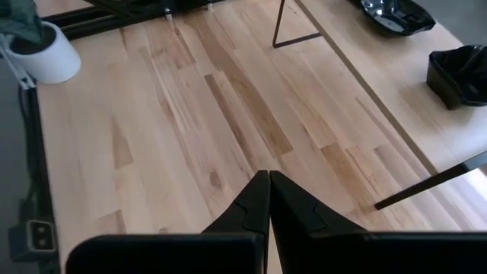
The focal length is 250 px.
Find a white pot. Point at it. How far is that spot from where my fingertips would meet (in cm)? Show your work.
Where the fingertips would meet: at (272, 179), depth ≈ 10.9 cm
White pot: at (53, 65), depth ≈ 47.4 cm
Ahead = object depth − fingertip depth = 47.4 − 10.9 = 36.5 cm
Right of the fingertips ≈ -38.9 cm
Down from the fingertips ≈ -15.9 cm
Straight-line distance = √(ahead² + right² + down²) = √(36.5² + (-38.9)² + (-15.9)²) = 55.7 cm
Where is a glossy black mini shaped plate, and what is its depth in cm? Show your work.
Position in the image: (399, 17)
Edges: (367, 17), (431, 17)
Size in the image = 431 − 367 = 64 px
True size ≈ 9.7 cm
Depth = focal length × true size ÷ size in the image = 250 × 9.7 ÷ 64 = 37.9 cm
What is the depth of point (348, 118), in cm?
49.5
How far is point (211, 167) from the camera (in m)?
0.435
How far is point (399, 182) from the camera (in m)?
0.437
